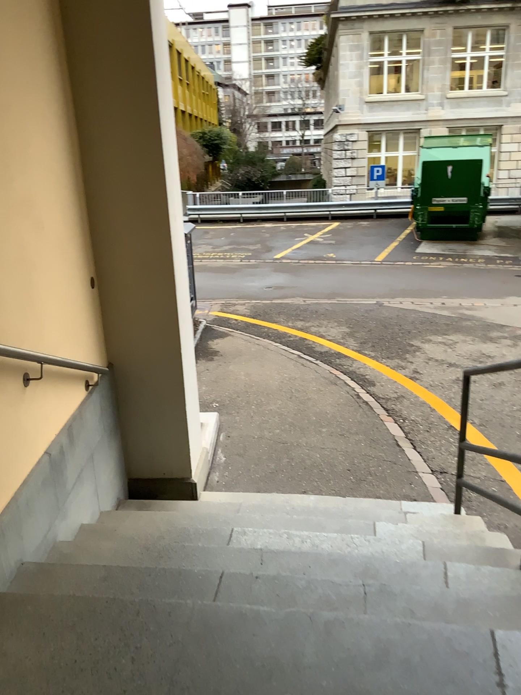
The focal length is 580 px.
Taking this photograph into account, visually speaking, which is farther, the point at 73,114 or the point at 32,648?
the point at 73,114

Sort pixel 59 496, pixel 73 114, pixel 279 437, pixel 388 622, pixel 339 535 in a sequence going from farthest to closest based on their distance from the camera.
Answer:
pixel 279 437 > pixel 73 114 > pixel 339 535 > pixel 59 496 > pixel 388 622

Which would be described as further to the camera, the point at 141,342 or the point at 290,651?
the point at 141,342

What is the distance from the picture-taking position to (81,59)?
10.0 feet

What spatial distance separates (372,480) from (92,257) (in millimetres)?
2416

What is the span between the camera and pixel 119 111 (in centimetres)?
312

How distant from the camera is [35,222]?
8.33ft

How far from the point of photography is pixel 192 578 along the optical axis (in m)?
2.06

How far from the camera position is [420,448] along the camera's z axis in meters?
4.54

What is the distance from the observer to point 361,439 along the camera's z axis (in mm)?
4680

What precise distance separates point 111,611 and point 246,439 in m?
2.99

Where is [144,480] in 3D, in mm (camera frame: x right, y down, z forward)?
(-771, 938, 3842)

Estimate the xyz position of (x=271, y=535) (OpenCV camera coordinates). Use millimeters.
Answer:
(58, 933, 2756)

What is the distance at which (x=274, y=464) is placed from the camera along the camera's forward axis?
14.3 ft

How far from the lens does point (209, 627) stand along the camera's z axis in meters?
1.68

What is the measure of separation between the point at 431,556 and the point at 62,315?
206cm

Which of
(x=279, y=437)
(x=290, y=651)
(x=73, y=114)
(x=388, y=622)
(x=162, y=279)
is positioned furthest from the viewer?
(x=279, y=437)

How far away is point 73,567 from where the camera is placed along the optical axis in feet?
7.21

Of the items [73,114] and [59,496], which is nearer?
[59,496]

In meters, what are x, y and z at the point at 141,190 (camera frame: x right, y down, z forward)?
(-0.67, -0.84, 3.24)

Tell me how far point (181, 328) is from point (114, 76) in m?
1.44

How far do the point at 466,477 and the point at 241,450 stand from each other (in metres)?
1.69

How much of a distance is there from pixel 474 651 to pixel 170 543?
137 centimetres
